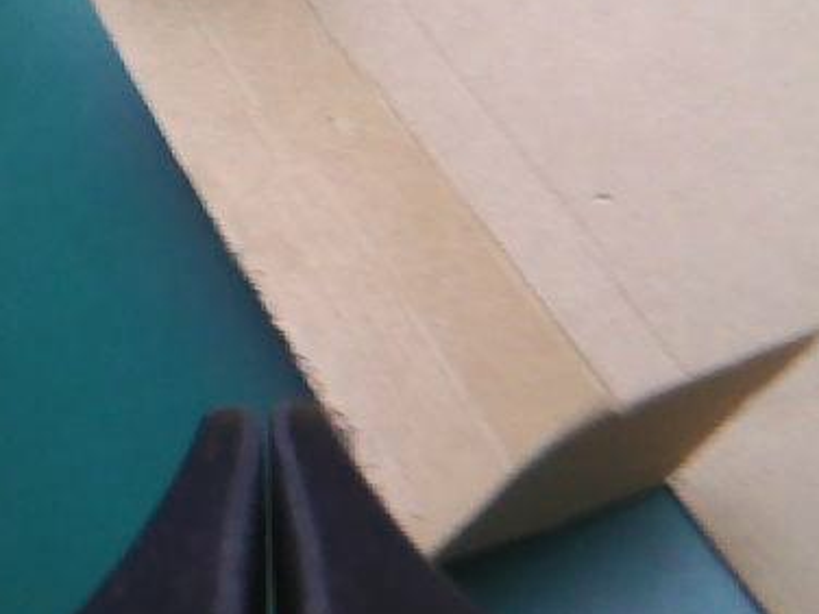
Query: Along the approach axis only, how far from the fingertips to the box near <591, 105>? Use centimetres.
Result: Around 29.9 cm
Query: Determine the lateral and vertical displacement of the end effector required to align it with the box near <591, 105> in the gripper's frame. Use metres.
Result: Right: 0.131 m / down: 0.040 m
